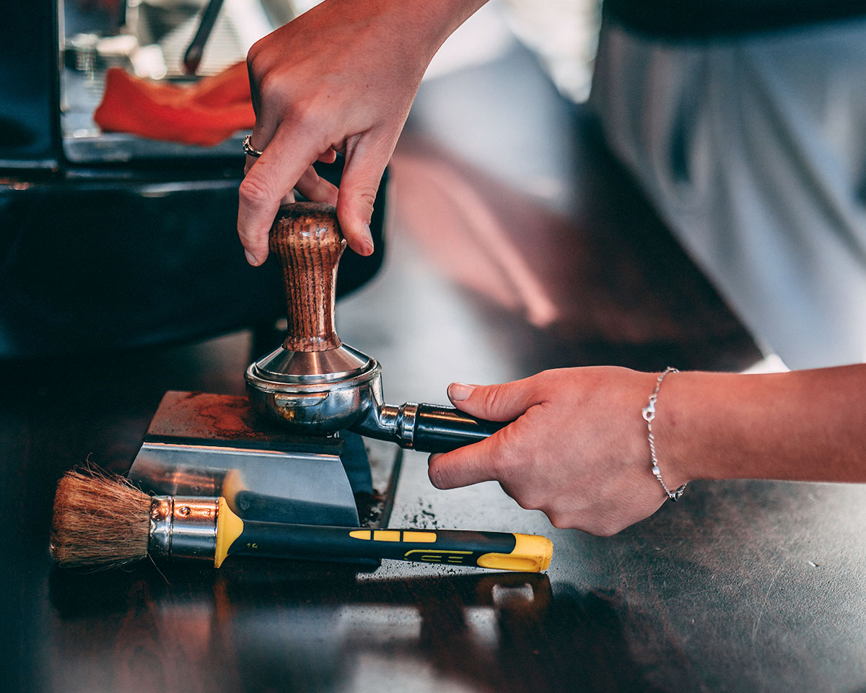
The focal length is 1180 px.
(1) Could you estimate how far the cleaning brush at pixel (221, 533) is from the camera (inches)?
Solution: Somewhere near 22 in.
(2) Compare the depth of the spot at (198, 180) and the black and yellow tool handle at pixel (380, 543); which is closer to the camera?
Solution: The black and yellow tool handle at pixel (380, 543) is nearer the lens.
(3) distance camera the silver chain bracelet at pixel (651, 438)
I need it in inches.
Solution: 22 in.
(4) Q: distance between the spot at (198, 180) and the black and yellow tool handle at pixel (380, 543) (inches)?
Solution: Roughly 11 in in a straight line.
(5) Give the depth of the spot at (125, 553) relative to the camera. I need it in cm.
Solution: Its depth is about 55 cm.
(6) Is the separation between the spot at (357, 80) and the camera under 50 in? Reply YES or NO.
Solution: YES
